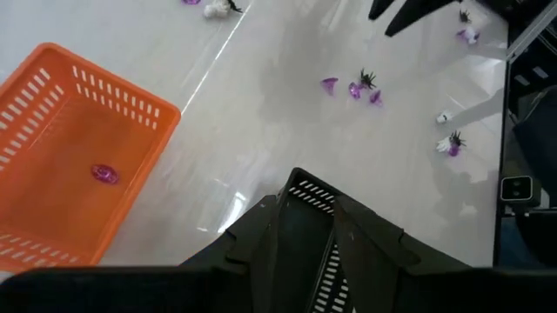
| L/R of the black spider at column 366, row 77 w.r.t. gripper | right |
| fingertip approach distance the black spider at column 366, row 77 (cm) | 34.2 |
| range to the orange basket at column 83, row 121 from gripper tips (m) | 0.251 |
